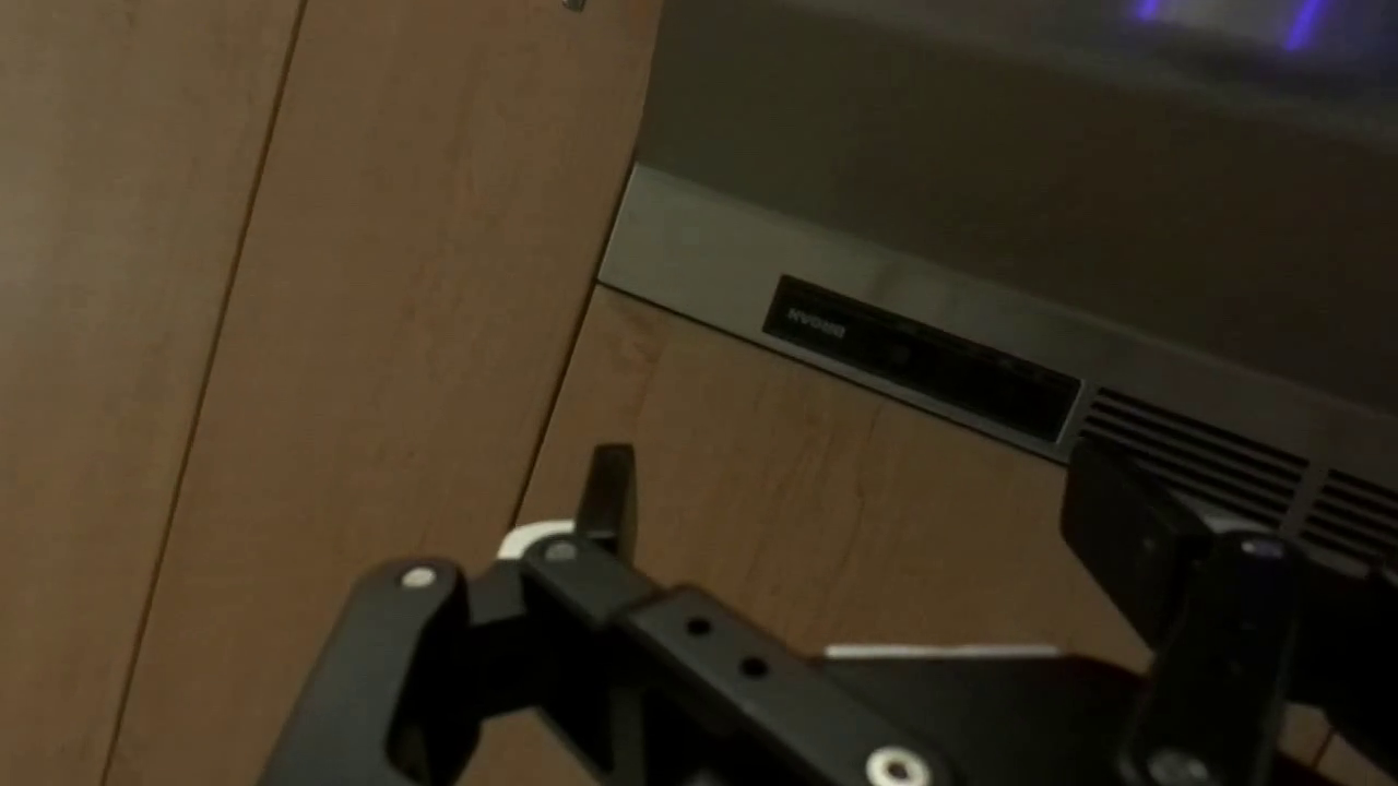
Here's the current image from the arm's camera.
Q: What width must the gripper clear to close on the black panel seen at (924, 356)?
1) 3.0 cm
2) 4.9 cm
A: 1
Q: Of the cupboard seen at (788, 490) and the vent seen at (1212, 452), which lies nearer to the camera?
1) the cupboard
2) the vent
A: 2
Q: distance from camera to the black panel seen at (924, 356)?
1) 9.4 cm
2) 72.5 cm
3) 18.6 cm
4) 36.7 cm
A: 4
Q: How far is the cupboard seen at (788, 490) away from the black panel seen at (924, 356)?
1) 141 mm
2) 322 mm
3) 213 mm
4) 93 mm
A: 4
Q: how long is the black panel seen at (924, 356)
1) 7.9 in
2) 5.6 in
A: 2
